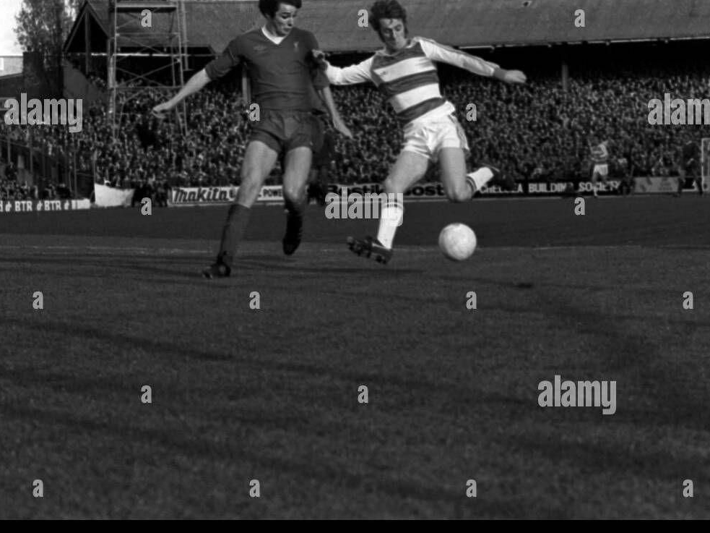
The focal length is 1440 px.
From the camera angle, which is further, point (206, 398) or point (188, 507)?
point (206, 398)

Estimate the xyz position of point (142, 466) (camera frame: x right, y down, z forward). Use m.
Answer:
(-0.69, 0.65, 4.69)

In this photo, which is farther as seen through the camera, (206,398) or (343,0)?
(343,0)

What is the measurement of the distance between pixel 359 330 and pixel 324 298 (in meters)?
1.86

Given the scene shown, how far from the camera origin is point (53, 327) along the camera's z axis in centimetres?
843

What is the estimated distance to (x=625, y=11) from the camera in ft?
208

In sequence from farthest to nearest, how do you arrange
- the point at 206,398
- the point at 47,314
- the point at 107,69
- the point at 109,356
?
the point at 107,69 → the point at 47,314 → the point at 109,356 → the point at 206,398

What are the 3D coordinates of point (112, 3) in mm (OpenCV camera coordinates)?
(-10127, -10940, 59911)

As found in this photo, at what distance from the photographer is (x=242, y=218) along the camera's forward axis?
12.1 metres

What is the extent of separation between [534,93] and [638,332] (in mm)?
51208

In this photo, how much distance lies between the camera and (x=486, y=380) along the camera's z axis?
6260mm

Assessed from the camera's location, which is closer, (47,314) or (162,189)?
(47,314)

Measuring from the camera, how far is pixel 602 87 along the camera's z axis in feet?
199

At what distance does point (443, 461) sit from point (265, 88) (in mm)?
8225

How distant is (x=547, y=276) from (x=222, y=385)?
5.49 meters

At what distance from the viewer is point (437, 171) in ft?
171

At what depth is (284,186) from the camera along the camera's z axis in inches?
512

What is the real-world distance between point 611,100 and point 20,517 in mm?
53803

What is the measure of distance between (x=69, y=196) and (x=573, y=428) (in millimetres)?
47718

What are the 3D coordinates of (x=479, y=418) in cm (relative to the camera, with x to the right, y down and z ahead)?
(47, 57, 544)

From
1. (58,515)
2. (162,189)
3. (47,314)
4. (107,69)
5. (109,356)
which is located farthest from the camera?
(107,69)

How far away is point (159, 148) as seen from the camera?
53227 millimetres
